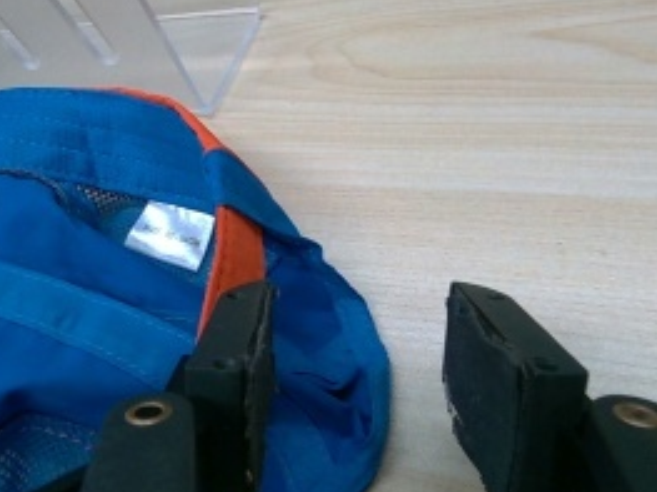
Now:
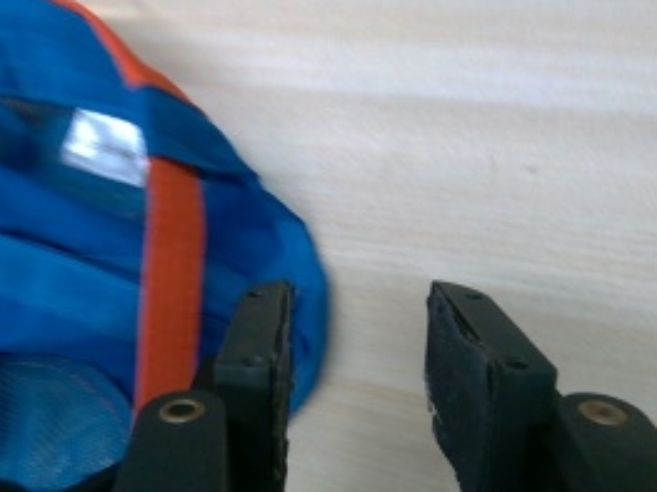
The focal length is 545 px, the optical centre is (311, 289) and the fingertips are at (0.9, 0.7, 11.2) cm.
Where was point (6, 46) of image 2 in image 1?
[93, 139]
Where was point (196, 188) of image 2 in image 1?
[258, 245]
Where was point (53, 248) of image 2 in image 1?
[110, 297]
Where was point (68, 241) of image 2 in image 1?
[127, 293]
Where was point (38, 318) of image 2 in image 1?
[79, 360]
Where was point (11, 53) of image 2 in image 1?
[96, 146]
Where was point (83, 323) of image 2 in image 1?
[127, 368]
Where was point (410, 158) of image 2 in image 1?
[474, 244]
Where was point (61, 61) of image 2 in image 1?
[141, 154]
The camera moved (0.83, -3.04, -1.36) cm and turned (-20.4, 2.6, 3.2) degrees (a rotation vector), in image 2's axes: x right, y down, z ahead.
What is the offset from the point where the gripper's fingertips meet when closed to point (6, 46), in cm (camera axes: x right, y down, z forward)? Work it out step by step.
Same point in image 1: (93, 139)
Lens distortion: small
With the camera's turn undone = (93, 139) rotated by (20.4, -2.6, -3.2) degrees = (4, -93)
Parallax in y = -93 - 46 = -139 px
Pixels from centre = -93 - 289 = -382 px
Depth = (focal length * move down - pixels from centre * move ahead) / parallax = (545 * (-3.04) - (-382) * (-1.36)) / (-139) = (-1656.8 - 519.52) / (-139) = -2176.32 / (-139) = 15.7 cm
Right of the camera ~ -8.9 cm
Down from the camera ~ -7.1 cm
From the fingertips = (right, down, depth) - fingertips = (-8.9, -7.1, 15.7) - (0.9, 0.7, 11.2) = (-9.8, -7.8, 4.5) cm
Would closing now pinch that exact spot? no
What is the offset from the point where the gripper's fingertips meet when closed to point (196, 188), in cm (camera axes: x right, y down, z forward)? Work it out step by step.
Same point in image 1: (258, 245)
Lens distortion: small
With the camera's turn undone = (258, 245) rotated by (20.4, -2.6, -3.2) degrees = (218, 38)
Parallax in y = 38 - 188 = -150 px
Pixels from centre = 38 - 289 = -251 px
Depth = (focal length * move down - pixels from centre * move ahead) / parallax = (545 * (-3.04) - (-251) * (-1.36)) / (-150) = (-1656.8 - 341.36) / (-150) = -1998.16 / (-150) = 13.3 cm
Right of the camera = (x - centre x) * depth / focal length = (196 - 311) * 13.3 / 545 = -2.8 cm
Down from the camera = (y - centre y) * depth / focal length = (188 - 289) * 13.3 / 545 = -2.5 cm
From the fingertips = (right, down, depth) - fingertips = (-2.8, -2.5, 13.3) - (0.9, 0.7, 11.2) = (-3.7, -3.2, 2.1) cm
Would closing now pinch that exact spot? no
